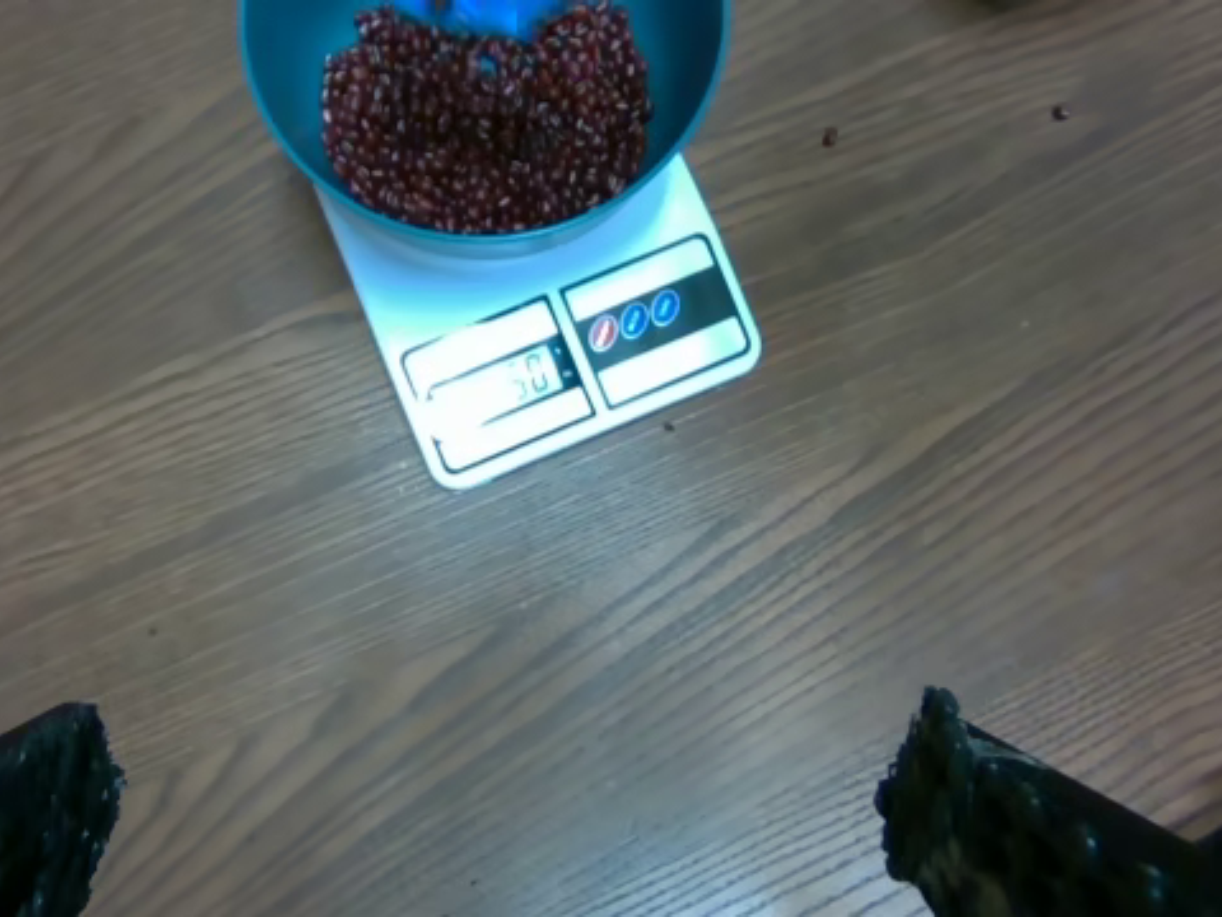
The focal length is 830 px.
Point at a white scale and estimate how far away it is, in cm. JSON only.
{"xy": [543, 345], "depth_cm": 35.3}
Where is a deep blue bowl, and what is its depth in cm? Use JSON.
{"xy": [696, 36], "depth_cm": 30.5}
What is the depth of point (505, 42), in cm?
33.6
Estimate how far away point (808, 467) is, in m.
0.365
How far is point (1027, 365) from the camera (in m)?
0.371
